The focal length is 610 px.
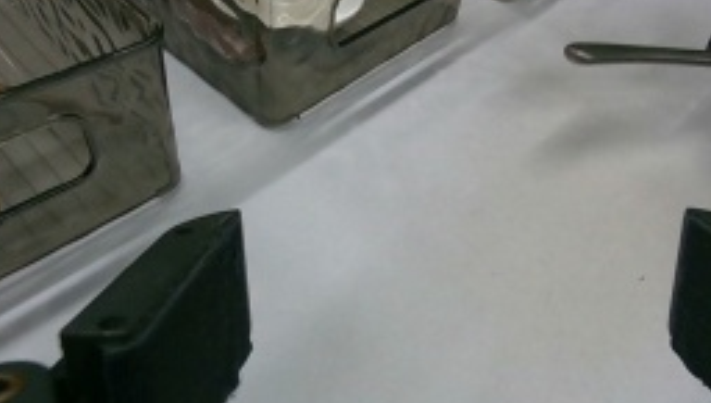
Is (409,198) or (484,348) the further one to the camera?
(409,198)

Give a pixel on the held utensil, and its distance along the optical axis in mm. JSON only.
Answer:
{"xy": [642, 51], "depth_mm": 297}

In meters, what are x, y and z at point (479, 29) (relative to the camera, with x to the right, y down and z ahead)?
(0.074, -0.103, 0.355)

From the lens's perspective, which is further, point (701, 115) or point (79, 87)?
point (701, 115)

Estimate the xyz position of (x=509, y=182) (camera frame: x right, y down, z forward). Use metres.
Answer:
(0.074, -0.009, 0.282)

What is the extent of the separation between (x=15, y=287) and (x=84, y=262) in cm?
2.3

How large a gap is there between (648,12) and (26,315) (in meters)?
0.392

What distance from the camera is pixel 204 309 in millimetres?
83

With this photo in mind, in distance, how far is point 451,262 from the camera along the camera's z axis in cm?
25.0

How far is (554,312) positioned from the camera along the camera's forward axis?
239 mm

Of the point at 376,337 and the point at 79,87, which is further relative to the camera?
the point at 376,337

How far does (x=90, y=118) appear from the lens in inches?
8.04

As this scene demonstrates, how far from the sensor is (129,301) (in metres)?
0.074

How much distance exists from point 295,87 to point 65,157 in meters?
0.100

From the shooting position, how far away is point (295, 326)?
0.226 meters

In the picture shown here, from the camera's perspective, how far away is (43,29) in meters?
0.306

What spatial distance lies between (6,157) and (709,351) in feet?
0.863

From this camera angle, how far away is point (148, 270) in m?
0.082
